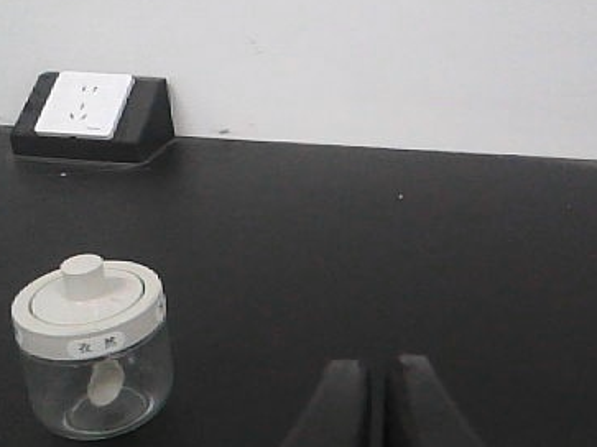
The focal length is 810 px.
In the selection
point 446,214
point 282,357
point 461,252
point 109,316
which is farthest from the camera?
point 446,214

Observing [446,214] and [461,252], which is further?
[446,214]

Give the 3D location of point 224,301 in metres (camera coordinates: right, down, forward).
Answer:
(-0.055, 0.058, 0.609)

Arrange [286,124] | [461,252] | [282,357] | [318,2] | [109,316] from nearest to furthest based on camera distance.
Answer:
[109,316] < [282,357] < [461,252] < [318,2] < [286,124]

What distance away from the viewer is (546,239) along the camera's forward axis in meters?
0.675

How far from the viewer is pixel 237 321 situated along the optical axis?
1.918 feet

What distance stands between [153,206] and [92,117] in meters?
0.168

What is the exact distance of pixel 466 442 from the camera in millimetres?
93

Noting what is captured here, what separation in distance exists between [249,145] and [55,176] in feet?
0.663

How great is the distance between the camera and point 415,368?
11.5 centimetres

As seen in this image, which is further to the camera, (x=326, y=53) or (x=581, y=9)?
(x=326, y=53)

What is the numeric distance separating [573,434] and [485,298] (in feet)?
0.502

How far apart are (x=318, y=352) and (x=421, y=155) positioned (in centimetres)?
37.0

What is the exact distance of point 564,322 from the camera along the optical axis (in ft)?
1.842

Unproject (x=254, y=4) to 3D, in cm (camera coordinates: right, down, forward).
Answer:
(-4.6, -22.8, 84.8)

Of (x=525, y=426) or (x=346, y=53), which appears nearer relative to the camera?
(x=525, y=426)

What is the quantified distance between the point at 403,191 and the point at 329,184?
7.4 centimetres

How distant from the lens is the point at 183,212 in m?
0.751

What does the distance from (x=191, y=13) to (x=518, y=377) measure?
54.7cm

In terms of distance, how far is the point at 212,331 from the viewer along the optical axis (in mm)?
576

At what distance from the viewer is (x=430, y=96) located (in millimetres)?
847

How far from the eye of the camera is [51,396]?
459 millimetres

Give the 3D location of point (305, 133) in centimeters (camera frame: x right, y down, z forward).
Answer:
(0.7, -10.0, 90.2)
